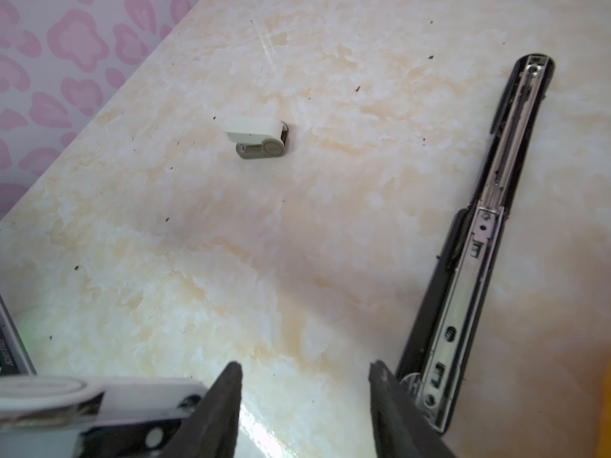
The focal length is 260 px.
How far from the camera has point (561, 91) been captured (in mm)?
225

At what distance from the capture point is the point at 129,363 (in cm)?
23.9

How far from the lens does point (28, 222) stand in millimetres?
377

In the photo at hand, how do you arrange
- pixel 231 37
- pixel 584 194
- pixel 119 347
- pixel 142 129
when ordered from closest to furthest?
pixel 584 194
pixel 119 347
pixel 142 129
pixel 231 37

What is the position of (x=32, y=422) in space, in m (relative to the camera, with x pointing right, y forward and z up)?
(-0.060, 0.055, -0.040)

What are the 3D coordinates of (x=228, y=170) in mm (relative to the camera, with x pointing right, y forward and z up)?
(-90, 301, 65)

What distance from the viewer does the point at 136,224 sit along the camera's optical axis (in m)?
0.310

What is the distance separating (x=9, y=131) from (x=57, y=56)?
0.147 m

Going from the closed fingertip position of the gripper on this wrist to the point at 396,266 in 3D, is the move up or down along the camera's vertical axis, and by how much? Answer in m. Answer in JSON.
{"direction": "up", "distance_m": 0.023}

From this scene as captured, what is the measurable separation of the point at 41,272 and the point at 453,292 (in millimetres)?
462

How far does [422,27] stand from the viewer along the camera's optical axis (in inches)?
11.90

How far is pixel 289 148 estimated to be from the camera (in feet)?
0.944

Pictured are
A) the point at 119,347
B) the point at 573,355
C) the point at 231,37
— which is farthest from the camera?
the point at 231,37

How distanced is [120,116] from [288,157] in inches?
13.01

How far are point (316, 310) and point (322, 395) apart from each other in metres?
0.056

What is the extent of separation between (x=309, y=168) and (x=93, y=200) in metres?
0.311

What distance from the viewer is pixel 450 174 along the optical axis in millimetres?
223

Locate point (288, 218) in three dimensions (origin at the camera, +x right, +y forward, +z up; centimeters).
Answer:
(-1.7, 25.2, 0.9)

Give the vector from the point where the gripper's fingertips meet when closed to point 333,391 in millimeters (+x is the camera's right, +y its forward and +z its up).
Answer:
(22, 90, -59)

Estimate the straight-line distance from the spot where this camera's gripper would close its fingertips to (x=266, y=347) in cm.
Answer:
12.6

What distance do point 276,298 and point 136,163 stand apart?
0.288 m

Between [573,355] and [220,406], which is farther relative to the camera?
[573,355]

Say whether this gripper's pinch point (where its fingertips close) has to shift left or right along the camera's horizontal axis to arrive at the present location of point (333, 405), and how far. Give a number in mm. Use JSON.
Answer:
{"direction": "right", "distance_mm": 22}

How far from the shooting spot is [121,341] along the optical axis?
0.252 m

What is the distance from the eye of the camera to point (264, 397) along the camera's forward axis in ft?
0.644

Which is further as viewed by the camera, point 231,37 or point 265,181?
point 231,37

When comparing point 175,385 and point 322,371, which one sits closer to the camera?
point 175,385
